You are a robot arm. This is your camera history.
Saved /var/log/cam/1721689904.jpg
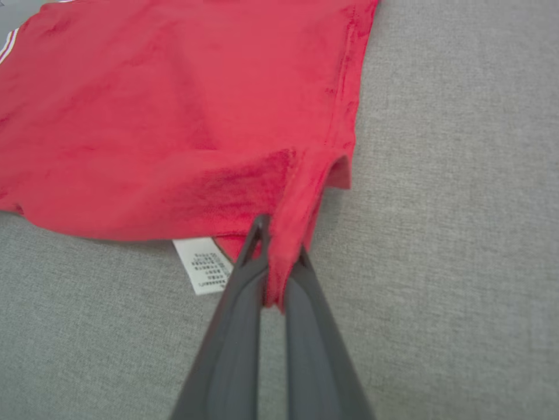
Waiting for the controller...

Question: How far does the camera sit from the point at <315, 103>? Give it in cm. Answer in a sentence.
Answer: From where the picture was taken, the point at <315, 103> is about 20 centimetres away.

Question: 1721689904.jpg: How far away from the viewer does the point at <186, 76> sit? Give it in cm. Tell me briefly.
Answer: The point at <186, 76> is at a depth of 22 centimetres.

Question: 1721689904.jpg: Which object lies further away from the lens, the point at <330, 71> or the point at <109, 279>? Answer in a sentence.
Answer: When the point at <330, 71> and the point at <109, 279> are compared by camera distance, the farther is the point at <330, 71>.

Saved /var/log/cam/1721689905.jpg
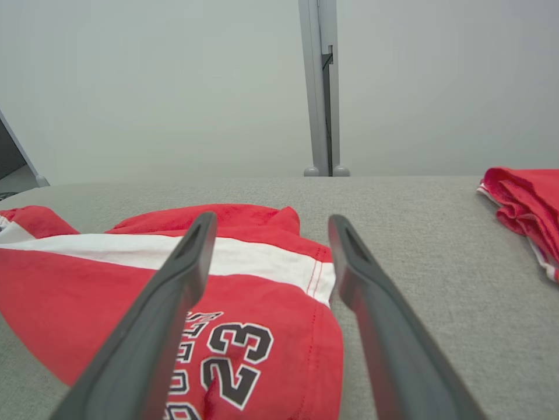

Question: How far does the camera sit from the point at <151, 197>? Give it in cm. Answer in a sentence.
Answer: The z-distance from the camera to the point at <151, 197> is 41 centimetres.

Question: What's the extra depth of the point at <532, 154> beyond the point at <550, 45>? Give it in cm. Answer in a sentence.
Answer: The difference in camera distance, the point at <532, 154> minus the point at <550, 45>, is 10 centimetres.

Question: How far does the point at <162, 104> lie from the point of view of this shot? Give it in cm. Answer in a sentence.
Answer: From the lens, the point at <162, 104> is about 70 centimetres away.

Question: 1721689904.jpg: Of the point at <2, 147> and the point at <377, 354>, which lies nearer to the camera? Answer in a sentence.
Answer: Depth-wise, of the point at <2, 147> and the point at <377, 354>, the nearer is the point at <377, 354>.

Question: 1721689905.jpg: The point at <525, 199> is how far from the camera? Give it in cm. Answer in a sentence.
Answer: Judging by eye, the point at <525, 199> is 24 centimetres from the camera.

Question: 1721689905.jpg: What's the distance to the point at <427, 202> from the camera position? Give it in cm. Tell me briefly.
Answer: The point at <427, 202> is at a depth of 31 centimetres.

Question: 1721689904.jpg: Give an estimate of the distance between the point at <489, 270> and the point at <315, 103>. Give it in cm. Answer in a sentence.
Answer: The point at <489, 270> and the point at <315, 103> sit about 14 centimetres from each other.

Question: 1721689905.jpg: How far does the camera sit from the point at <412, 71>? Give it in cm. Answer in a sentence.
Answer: Measured from the camera, the point at <412, 71> is 53 centimetres away.

